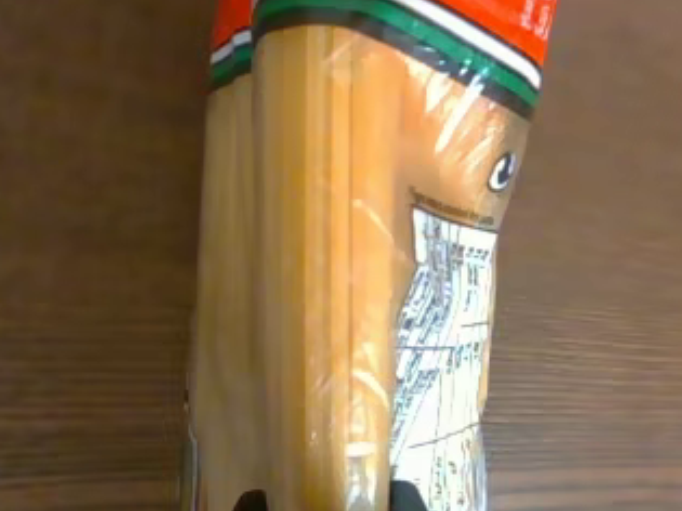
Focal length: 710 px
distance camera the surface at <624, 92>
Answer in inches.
Roughly 9.7 in.
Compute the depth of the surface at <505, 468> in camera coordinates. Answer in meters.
Roughly 0.214 m.
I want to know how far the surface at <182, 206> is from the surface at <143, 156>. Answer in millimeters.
Roughly 14 mm.
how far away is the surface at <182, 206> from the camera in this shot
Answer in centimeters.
Roughly 15.7 cm.
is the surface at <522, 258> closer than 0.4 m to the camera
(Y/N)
Y.
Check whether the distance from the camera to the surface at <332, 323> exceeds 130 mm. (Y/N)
N.
